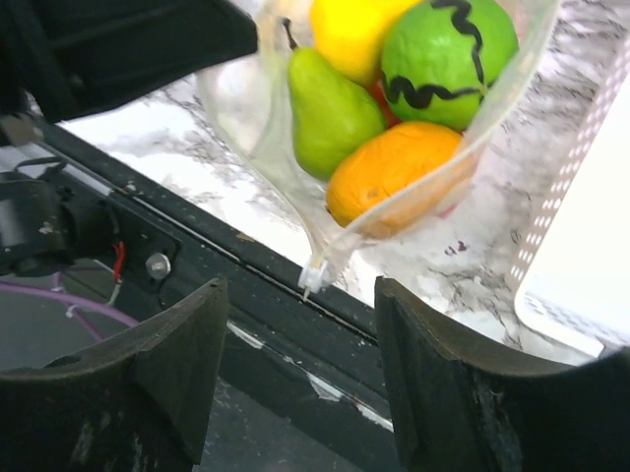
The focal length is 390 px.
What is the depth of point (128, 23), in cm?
12.6
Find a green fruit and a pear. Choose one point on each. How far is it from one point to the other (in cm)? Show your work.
Green fruit: at (449, 48), depth ≈ 20.2 cm
Pear: at (338, 117), depth ≈ 24.4 cm
Gap across the image ≈ 6.1 cm
Depth gap = 24.4 - 20.2 = 4.2 cm
Total distance = √(gap across the image² + depth gap²) = √(6.1² + 4.2²) = 7.4 cm
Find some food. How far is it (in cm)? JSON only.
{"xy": [350, 29], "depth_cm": 25.0}
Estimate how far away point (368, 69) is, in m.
0.26
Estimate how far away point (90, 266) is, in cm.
45.7
